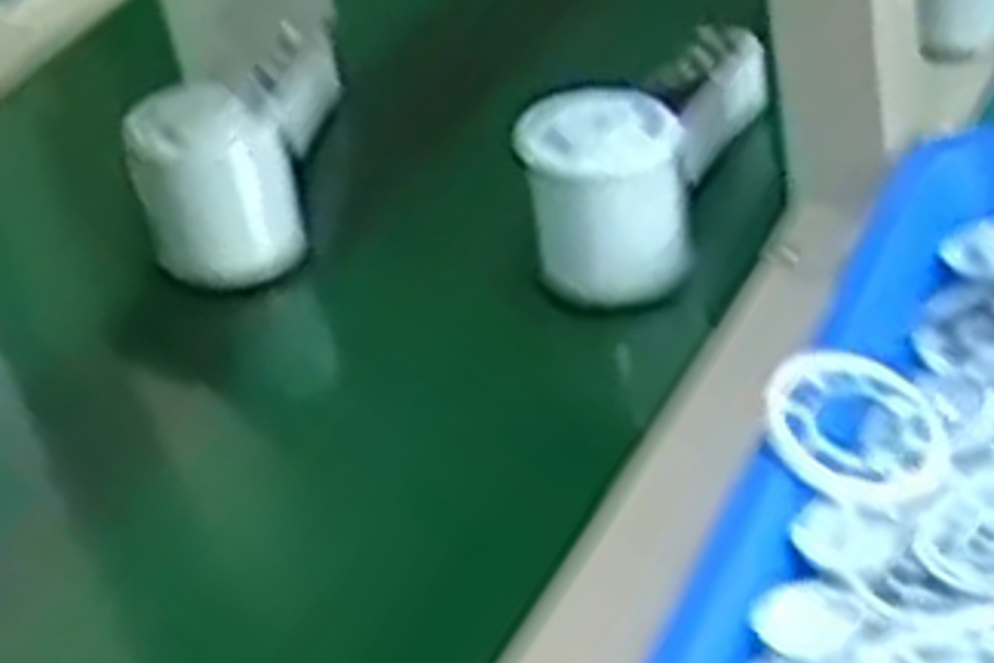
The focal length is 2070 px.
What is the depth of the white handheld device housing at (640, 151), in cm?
79.5
